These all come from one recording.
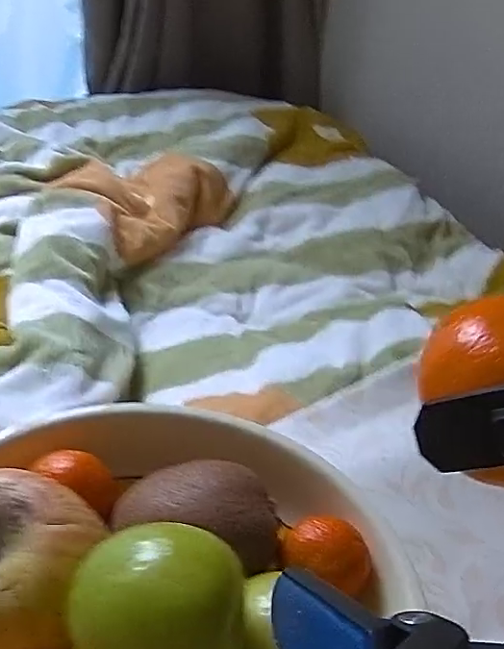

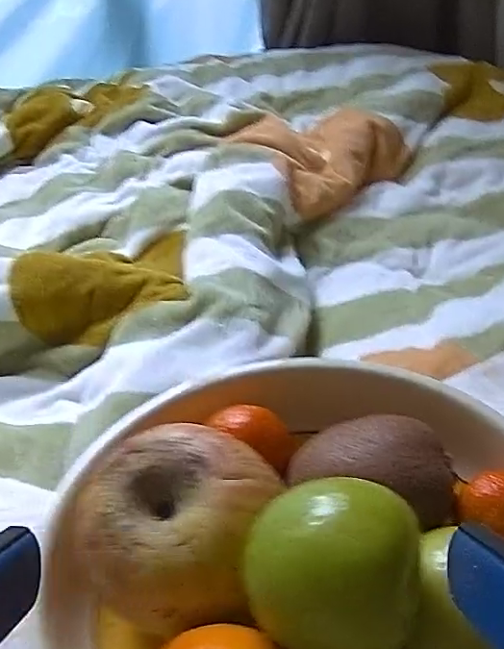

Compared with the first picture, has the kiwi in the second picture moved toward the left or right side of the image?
Right.
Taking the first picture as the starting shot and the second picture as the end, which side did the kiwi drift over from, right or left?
Left.
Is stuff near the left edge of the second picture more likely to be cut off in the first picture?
Yes.
